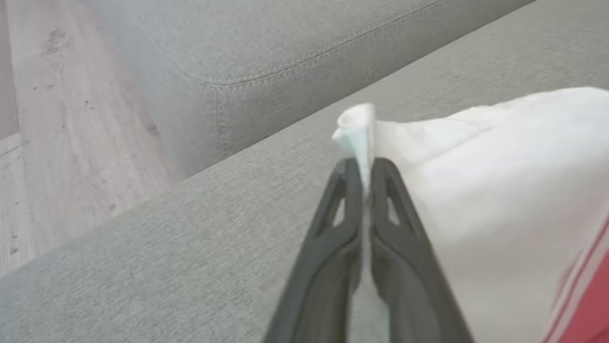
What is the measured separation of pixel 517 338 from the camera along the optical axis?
128 millimetres

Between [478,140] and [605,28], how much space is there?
0.979ft

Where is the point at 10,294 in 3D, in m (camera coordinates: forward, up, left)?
(0.263, -0.069, 0.165)

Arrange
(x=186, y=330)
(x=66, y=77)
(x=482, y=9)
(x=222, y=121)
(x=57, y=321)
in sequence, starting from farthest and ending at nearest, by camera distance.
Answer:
(x=66, y=77), (x=482, y=9), (x=222, y=121), (x=57, y=321), (x=186, y=330)

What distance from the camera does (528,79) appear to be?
28.5cm

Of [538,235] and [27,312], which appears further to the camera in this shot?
[27,312]

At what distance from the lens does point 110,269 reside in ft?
0.830

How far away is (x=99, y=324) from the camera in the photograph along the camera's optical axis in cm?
22.6

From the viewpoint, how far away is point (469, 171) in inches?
4.71

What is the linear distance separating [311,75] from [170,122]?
0.167 m

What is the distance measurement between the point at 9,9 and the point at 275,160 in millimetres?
1528

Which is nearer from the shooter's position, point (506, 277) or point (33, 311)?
point (506, 277)

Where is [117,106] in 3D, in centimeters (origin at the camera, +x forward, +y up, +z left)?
(97.7, 14.5, 40.7)

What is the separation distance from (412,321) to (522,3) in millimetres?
582

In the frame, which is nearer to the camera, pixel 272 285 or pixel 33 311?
pixel 272 285

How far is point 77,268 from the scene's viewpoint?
263mm

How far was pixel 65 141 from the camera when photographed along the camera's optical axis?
92.5cm

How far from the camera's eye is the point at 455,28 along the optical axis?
478mm

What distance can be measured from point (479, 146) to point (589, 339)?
0.098 metres

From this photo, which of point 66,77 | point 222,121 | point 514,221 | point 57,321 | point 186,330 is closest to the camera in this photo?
point 514,221

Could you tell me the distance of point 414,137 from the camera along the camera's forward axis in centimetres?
12.5

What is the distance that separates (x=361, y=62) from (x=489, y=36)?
138 mm

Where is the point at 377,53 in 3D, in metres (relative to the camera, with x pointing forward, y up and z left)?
(0.449, 0.130, -0.081)
